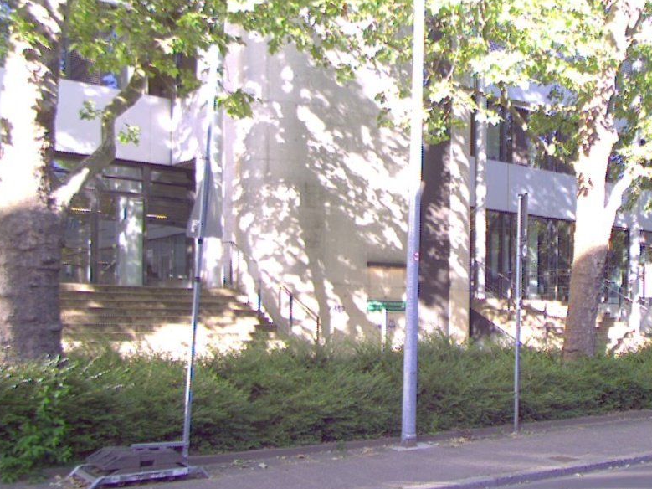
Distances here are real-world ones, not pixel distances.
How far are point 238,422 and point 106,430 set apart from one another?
1456 millimetres

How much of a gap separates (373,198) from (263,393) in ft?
35.2

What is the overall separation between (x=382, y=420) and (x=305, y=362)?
1.77 meters

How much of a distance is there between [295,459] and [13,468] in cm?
281

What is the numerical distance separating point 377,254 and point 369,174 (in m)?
1.87

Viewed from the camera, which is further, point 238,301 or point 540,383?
point 238,301

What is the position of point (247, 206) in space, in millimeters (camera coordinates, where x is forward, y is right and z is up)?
(19376, -1740, 822)

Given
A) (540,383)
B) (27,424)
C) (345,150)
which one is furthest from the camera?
(345,150)

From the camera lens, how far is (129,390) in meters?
9.04

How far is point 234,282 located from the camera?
19.4 m

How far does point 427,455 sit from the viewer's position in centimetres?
926

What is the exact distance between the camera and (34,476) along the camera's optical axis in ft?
25.3

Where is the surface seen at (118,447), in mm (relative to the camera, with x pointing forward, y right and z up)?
(7880, -1920, -1827)

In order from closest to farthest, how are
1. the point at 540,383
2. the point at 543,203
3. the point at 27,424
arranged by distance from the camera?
the point at 27,424 → the point at 540,383 → the point at 543,203

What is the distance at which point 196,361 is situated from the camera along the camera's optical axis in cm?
984

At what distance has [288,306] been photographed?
61.9ft

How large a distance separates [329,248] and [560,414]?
856 centimetres

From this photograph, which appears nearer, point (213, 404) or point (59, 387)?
point (59, 387)

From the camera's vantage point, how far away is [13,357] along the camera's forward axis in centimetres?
839

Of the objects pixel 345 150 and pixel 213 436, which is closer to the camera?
pixel 213 436

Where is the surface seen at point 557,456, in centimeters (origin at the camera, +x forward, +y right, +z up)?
(944, 274, -241)

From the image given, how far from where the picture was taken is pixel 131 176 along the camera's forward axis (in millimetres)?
23036

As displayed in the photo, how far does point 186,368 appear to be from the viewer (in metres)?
9.73
